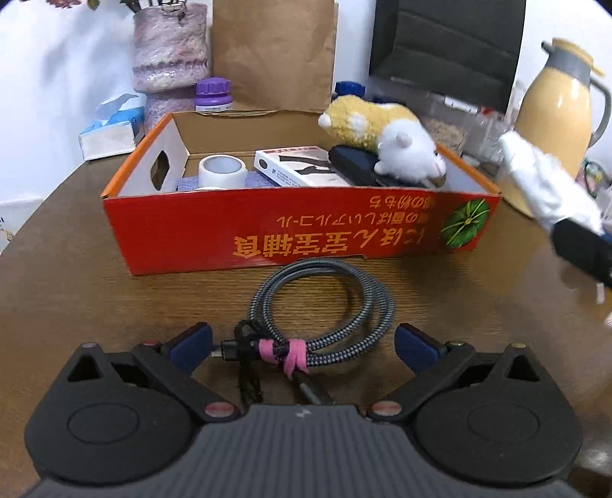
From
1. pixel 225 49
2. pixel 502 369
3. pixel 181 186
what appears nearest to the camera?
pixel 502 369

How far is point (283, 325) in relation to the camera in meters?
0.18

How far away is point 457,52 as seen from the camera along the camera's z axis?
336mm

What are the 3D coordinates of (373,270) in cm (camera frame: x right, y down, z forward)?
(5.6, 1.2, 22.7)

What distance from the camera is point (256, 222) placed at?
184mm

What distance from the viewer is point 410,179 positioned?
23.0 centimetres

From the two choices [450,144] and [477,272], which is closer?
[477,272]

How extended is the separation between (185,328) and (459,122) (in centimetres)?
54.0

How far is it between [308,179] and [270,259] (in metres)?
0.10

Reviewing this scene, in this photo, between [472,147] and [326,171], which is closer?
[326,171]

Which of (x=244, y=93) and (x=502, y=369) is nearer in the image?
(x=502, y=369)

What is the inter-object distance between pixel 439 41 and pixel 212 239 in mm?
461

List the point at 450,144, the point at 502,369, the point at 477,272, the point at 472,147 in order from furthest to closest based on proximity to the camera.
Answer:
the point at 472,147 → the point at 450,144 → the point at 477,272 → the point at 502,369

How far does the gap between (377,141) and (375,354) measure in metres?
0.20

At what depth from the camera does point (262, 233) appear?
0.629 feet

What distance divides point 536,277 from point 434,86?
33.6cm

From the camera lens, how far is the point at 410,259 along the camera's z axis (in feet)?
0.79

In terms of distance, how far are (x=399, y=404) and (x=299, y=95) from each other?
1.532 feet

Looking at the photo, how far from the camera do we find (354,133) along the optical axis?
0.27 m

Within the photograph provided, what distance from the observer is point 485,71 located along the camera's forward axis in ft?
1.14

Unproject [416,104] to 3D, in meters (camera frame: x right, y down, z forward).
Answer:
(0.210, -0.282, 0.452)

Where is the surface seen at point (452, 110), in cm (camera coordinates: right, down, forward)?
(26.5, -26.0, 41.4)

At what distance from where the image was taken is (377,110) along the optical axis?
258mm
